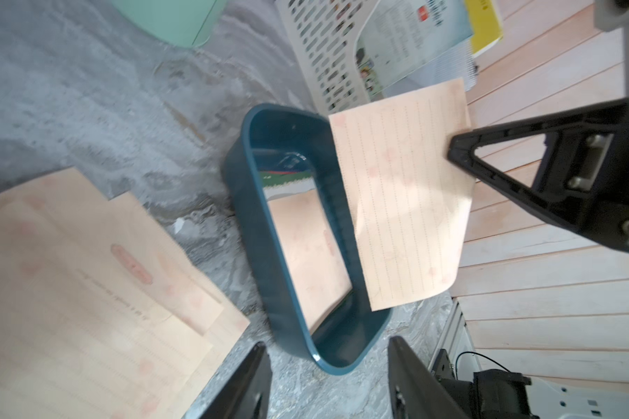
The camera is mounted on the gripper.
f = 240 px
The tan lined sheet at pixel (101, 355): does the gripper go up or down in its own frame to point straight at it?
down
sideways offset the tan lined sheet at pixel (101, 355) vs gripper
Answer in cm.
left 14.0
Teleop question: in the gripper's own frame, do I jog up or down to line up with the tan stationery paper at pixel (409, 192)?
up
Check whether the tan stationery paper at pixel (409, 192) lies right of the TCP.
yes
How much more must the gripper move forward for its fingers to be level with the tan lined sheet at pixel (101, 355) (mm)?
29
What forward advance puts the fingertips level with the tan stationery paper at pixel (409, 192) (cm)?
9.1
